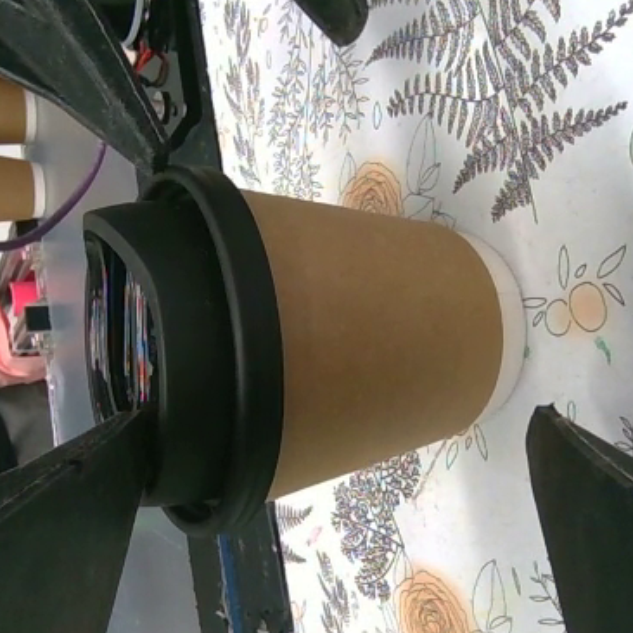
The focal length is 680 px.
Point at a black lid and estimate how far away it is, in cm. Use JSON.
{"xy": [189, 242], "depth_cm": 13.9}
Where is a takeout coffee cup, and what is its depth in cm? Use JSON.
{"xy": [334, 338], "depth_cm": 14.5}
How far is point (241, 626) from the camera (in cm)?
38.1
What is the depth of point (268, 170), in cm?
31.0
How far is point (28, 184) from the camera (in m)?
0.756
